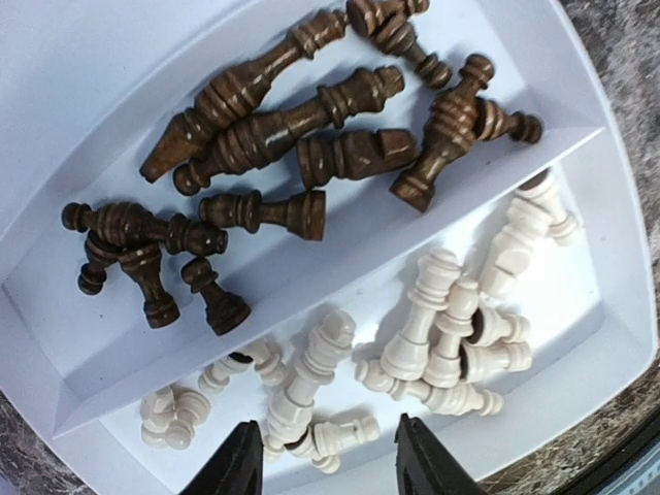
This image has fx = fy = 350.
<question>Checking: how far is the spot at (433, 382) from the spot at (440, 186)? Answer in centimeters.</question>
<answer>7.3 cm</answer>
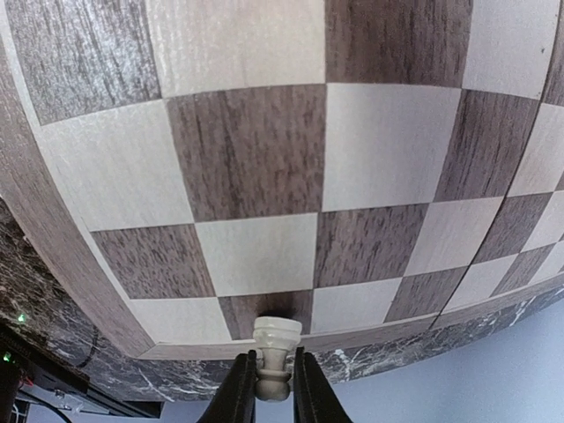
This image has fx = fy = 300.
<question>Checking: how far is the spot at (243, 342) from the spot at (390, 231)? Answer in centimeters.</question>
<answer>7.2 cm</answer>
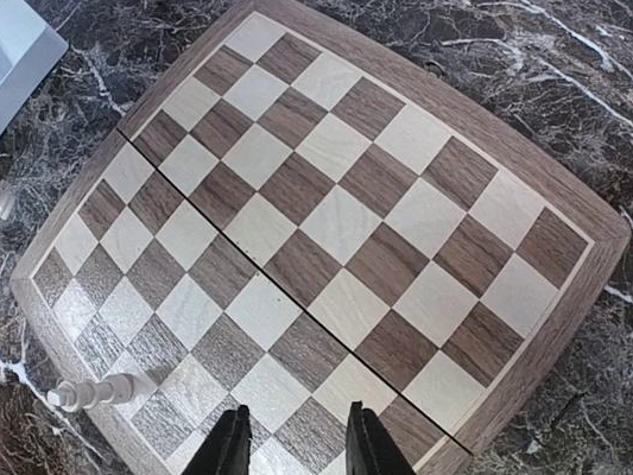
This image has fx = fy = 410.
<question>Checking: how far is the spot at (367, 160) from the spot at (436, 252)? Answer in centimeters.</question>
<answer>5.9 cm</answer>
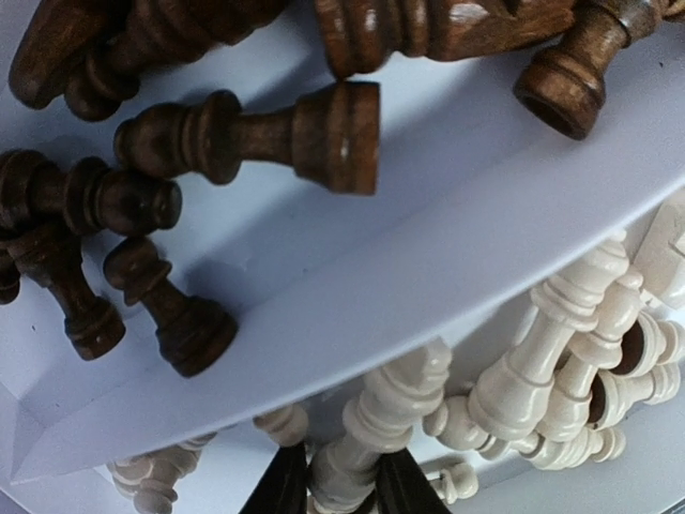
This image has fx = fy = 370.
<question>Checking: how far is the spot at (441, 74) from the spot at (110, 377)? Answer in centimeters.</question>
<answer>10.9 cm</answer>
